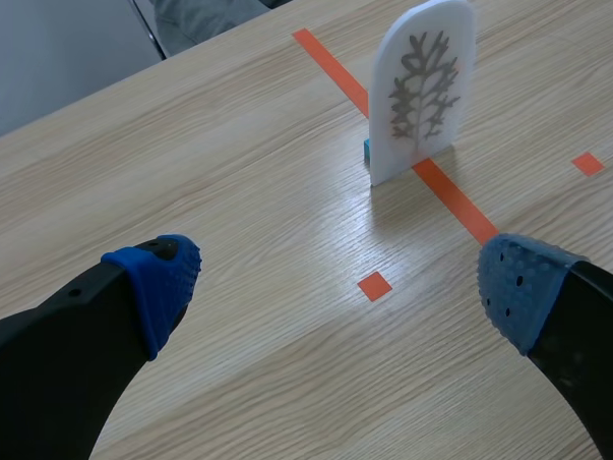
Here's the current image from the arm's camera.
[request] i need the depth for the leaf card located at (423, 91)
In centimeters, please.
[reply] Depth: 30.0 cm.
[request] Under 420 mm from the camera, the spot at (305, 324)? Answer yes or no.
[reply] Yes.
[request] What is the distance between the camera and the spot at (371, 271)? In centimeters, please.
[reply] It's roughly 32.5 cm from the lens.
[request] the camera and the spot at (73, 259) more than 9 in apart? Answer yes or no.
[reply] Yes.
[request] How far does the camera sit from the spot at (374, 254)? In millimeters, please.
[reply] Maybe 331 mm.
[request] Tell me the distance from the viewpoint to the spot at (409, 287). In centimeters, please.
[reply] Depth: 31.3 cm.
